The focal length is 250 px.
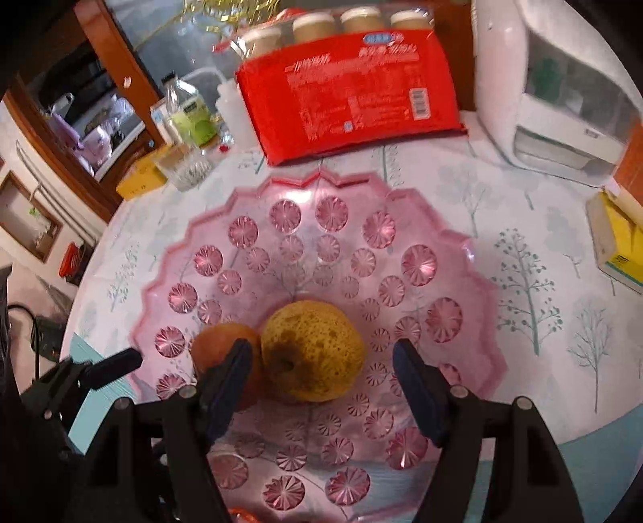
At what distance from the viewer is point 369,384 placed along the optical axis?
16.7 centimetres

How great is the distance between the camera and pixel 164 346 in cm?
17.7

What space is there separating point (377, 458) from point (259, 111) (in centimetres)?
36.1

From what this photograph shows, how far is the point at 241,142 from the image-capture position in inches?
14.55

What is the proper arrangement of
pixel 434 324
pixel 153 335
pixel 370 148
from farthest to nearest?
pixel 370 148
pixel 153 335
pixel 434 324

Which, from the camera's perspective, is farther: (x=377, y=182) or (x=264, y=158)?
(x=264, y=158)

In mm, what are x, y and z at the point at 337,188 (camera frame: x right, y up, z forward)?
(12, 72, 192)

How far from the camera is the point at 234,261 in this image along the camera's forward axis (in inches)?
8.67

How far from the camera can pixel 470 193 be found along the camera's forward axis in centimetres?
23.1

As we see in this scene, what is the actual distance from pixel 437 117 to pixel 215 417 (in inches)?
14.35

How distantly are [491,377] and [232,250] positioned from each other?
22.4 cm

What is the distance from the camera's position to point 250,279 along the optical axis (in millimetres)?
224

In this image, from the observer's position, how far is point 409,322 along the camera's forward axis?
0.166 meters

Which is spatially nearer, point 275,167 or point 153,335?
point 153,335

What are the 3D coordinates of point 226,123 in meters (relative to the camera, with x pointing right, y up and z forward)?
(-0.167, 0.265, 0.342)

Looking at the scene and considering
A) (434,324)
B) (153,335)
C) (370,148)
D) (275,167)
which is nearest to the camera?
(434,324)

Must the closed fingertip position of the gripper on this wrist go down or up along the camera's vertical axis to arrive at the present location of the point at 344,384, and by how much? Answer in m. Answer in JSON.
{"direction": "down", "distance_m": 0.028}

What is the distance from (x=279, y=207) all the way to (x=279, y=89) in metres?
0.161

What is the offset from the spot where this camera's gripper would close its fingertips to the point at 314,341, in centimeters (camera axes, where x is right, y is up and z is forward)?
(-0.6, -0.1, 0.8)

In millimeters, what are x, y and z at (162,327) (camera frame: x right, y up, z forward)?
(-143, -45, 182)

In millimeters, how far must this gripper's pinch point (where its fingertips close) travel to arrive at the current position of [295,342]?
20

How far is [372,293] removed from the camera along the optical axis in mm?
194

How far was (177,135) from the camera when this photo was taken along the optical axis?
1.324 feet

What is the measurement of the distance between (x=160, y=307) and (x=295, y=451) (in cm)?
16.6

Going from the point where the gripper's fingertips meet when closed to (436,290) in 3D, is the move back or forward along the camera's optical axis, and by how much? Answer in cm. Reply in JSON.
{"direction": "forward", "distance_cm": 2.3}

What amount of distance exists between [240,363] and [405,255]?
134 millimetres

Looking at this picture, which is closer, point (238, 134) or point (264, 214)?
point (264, 214)
